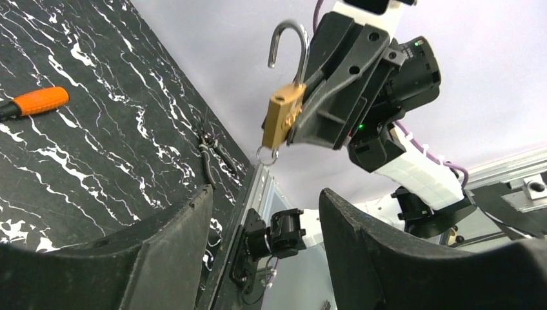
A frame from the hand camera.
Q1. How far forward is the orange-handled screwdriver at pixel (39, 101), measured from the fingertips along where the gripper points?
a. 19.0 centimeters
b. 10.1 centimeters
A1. a

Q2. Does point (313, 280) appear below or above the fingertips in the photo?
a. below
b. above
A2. a

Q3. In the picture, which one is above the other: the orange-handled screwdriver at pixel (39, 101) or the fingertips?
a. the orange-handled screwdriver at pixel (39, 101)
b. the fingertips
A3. a

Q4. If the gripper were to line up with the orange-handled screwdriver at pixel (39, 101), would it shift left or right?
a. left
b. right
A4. a

